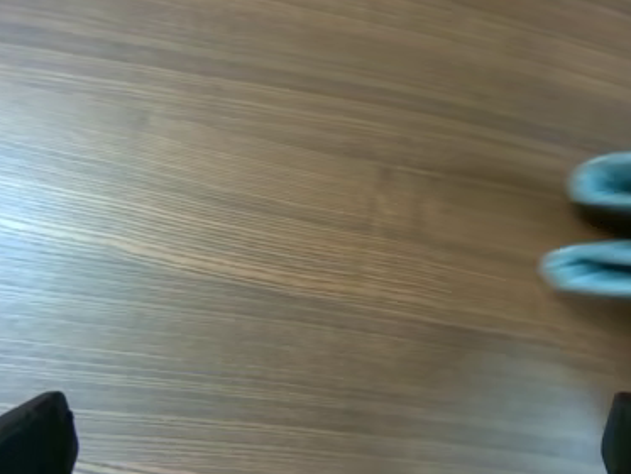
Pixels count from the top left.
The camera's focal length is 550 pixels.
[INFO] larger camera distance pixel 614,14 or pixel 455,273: Pixel 614,14
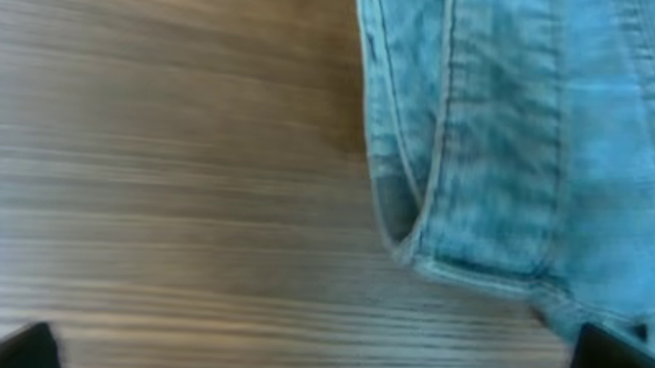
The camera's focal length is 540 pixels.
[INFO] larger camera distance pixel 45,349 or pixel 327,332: Pixel 327,332
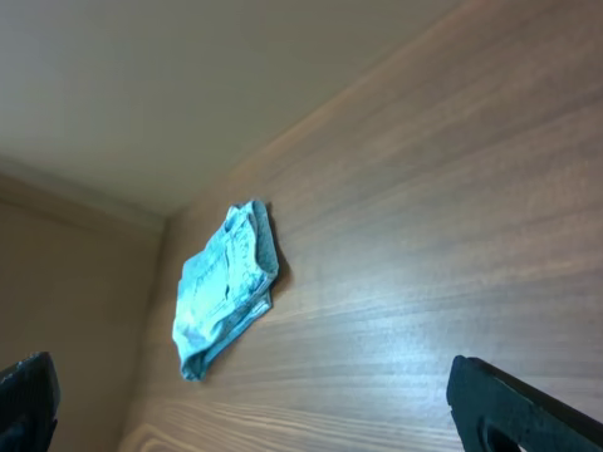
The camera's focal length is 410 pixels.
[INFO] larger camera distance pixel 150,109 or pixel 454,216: Pixel 150,109
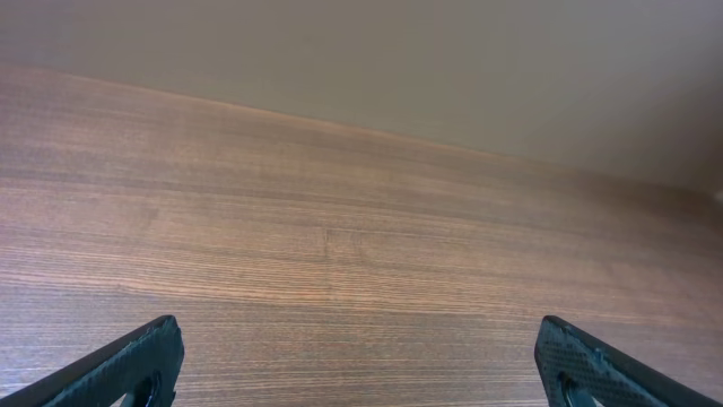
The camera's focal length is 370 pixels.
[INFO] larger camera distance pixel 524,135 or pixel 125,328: Pixel 524,135
